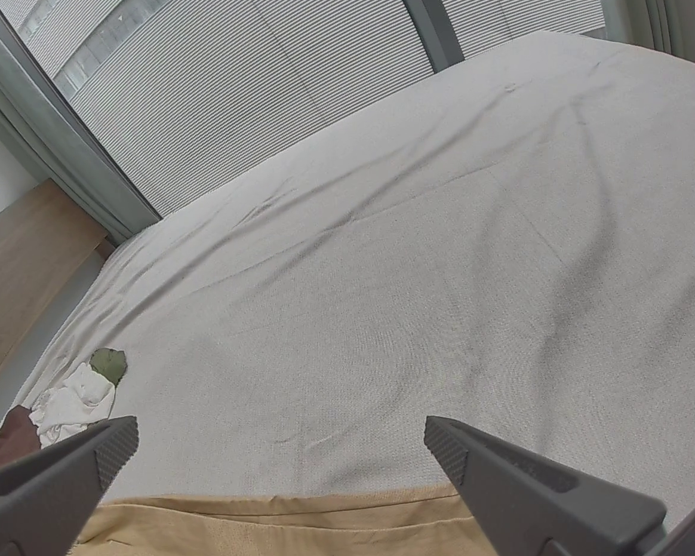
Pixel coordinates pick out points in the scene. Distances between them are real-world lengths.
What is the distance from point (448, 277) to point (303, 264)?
21.0 centimetres

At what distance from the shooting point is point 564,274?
0.261 m

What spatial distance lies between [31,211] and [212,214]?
33.86 inches

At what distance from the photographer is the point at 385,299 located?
1.102 feet

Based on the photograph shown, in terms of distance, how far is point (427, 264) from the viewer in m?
0.345

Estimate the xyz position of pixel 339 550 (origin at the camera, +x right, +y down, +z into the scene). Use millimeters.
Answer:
(4, 174, 162)

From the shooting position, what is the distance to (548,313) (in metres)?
0.245

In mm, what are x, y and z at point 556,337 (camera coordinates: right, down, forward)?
(167, 47, 228)

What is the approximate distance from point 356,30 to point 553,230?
1026 millimetres

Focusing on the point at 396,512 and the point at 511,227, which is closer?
the point at 396,512

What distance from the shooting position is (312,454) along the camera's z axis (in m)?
0.243

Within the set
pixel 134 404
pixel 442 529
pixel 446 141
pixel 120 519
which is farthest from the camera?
pixel 446 141

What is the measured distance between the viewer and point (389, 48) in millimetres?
960

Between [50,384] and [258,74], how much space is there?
119.2cm

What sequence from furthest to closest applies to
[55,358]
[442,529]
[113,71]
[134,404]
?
[113,71]
[55,358]
[134,404]
[442,529]

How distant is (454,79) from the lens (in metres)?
0.763

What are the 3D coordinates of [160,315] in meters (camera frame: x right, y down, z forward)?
(-0.359, 0.077, 0.529)

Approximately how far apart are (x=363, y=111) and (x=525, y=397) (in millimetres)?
926

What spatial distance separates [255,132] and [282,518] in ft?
3.927

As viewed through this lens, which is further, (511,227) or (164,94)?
(164,94)

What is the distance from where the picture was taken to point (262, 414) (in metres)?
0.293

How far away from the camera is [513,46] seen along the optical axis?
30.48 inches

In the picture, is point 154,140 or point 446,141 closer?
point 446,141
